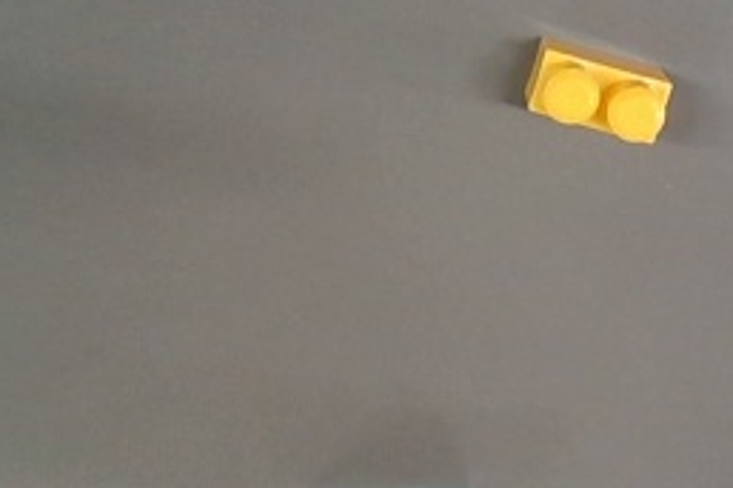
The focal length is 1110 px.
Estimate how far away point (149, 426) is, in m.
0.61
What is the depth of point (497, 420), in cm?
60.7
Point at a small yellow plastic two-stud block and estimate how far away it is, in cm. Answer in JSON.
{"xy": [583, 87], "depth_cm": 51.1}
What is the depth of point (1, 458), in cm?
61.2
